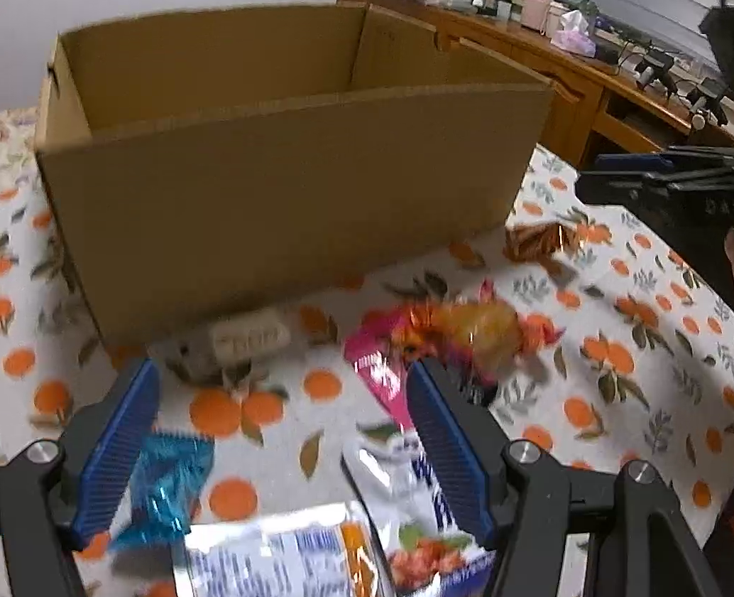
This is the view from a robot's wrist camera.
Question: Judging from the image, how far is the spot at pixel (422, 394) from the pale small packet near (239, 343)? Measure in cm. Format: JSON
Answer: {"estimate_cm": 12.4}

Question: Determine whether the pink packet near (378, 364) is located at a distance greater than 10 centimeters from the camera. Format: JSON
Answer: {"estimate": true}

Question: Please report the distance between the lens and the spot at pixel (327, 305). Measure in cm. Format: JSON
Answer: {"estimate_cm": 25.2}

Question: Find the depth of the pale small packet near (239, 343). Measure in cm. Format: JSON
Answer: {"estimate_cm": 20.8}

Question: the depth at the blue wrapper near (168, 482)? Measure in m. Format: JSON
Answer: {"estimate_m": 0.148}

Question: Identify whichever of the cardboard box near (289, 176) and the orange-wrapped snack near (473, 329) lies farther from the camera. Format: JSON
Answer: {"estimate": "orange-wrapped snack"}

